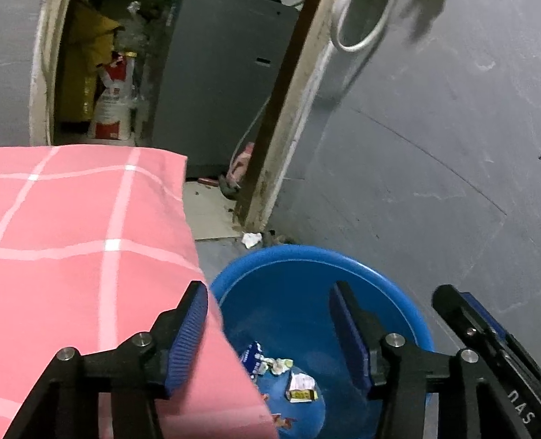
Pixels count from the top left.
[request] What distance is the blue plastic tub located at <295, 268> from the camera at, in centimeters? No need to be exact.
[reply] Approximately 36 centimeters.
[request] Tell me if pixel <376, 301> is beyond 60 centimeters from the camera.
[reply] Nope.
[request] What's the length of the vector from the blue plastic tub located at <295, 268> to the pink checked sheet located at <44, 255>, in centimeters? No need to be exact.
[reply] Approximately 30 centimeters.
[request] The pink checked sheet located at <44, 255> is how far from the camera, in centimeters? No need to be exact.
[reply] Approximately 13 centimeters.
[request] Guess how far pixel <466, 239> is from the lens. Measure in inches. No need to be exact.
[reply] Approximately 19 inches.
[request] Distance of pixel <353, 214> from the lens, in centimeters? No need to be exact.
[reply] Approximately 77 centimeters.
